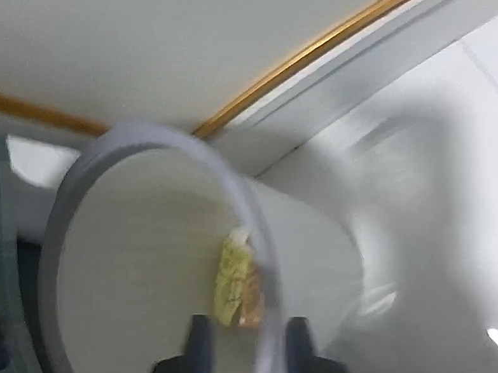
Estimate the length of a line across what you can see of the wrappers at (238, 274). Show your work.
Physical size: about 9.3 cm
Opposite edges: (238, 228), (238, 328)
Size in the image = 328 - 228 = 100 px
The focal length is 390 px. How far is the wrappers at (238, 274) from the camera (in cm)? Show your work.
Distance = focal length * physical size / size in the image = 390 * 9.3 / 100 = 36.3 cm
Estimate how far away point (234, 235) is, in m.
0.366
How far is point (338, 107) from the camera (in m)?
0.361
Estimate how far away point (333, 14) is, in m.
0.234
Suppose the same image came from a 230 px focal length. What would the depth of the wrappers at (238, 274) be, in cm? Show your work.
Distance = focal length * physical size / size in the image = 230 * 9.3 / 100 = 21.4 cm
